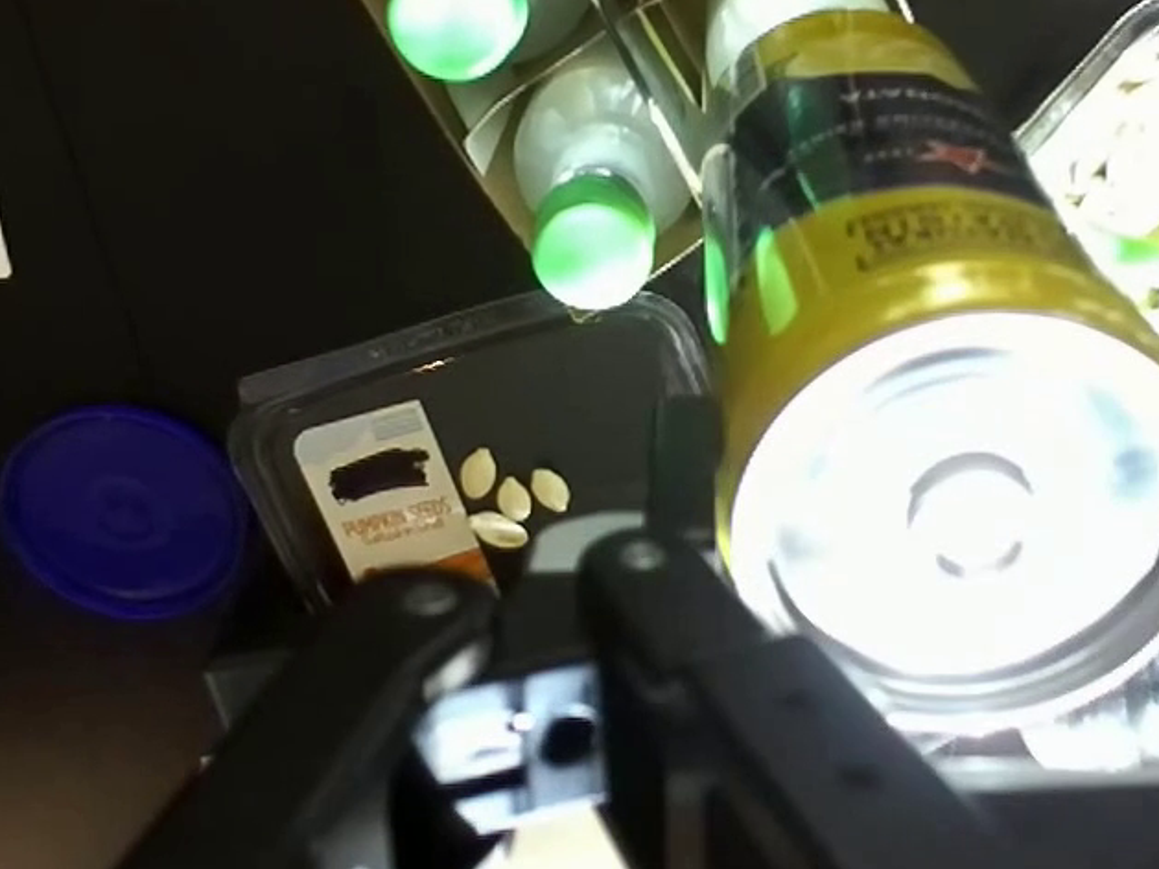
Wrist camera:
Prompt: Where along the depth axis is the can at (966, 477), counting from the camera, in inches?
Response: The depth is 5.7 inches.

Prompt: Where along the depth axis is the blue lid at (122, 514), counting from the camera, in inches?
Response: The depth is 19.8 inches.

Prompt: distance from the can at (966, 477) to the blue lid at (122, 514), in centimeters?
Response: Straight line: 43.9 centimeters.

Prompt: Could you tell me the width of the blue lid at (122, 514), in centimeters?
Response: It measures about 8.9 centimeters.

